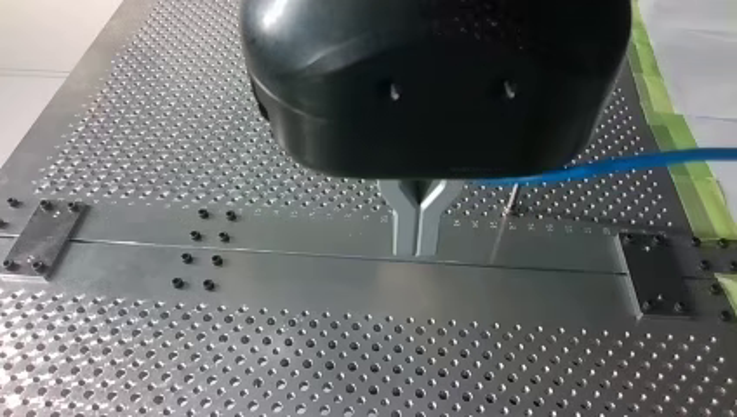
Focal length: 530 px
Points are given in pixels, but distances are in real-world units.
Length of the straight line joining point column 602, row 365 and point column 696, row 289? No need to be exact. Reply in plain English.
~14 cm
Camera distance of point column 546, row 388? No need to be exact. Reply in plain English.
The camera is 46 cm from point column 546, row 388.
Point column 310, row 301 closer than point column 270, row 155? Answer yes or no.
Yes.
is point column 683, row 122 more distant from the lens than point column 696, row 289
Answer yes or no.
Yes.
